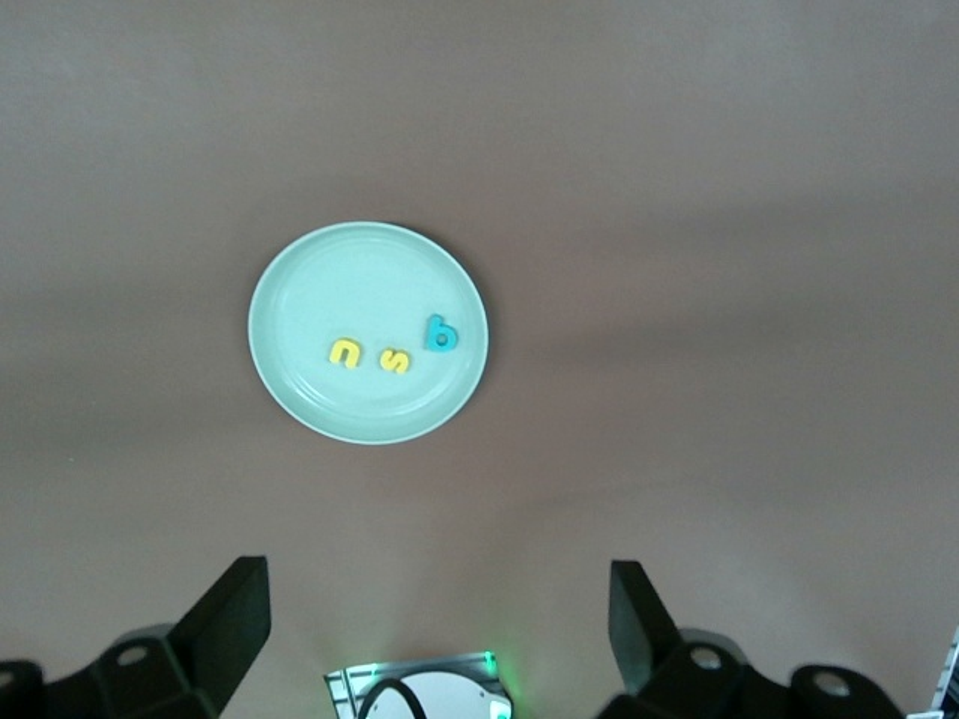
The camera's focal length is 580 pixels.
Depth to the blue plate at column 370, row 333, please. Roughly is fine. approximately 20 inches
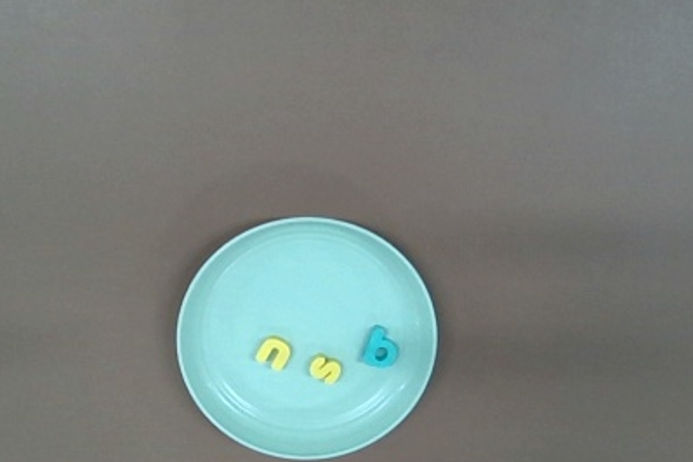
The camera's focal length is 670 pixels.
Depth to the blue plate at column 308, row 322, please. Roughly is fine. approximately 21 inches
